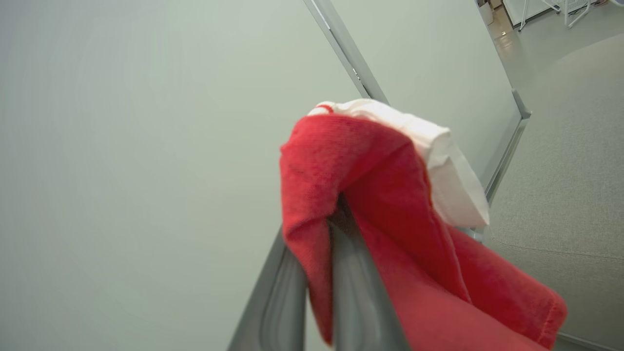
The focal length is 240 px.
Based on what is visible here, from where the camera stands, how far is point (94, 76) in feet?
1.160

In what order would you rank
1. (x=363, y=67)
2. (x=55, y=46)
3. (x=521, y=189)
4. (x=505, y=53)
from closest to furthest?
(x=55, y=46) → (x=521, y=189) → (x=363, y=67) → (x=505, y=53)

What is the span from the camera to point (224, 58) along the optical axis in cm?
46.8

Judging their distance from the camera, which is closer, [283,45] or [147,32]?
[147,32]

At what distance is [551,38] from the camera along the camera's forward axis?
2.283m

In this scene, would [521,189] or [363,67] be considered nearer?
[521,189]

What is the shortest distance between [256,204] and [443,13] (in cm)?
110.3

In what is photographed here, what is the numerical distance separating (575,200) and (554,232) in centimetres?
8.1

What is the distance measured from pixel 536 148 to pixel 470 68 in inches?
22.42

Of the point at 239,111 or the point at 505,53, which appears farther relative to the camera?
the point at 505,53

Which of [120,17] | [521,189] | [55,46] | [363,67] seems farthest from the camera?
[363,67]

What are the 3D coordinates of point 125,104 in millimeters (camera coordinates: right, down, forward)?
(-307, -102, 375)

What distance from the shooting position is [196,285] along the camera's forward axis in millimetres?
415

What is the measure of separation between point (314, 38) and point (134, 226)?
0.561m

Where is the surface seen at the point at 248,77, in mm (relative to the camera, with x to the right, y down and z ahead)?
(-136, -188, 494)

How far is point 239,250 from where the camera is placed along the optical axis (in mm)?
460

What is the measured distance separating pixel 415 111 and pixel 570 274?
569 millimetres

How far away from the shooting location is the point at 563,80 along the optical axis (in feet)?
2.694

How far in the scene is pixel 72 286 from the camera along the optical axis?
0.323 metres

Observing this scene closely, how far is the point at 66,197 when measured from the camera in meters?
0.327

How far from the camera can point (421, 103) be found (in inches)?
32.53

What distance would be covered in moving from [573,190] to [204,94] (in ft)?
2.481

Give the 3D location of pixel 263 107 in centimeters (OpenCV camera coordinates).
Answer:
(-10.6, -12.6, 50.7)
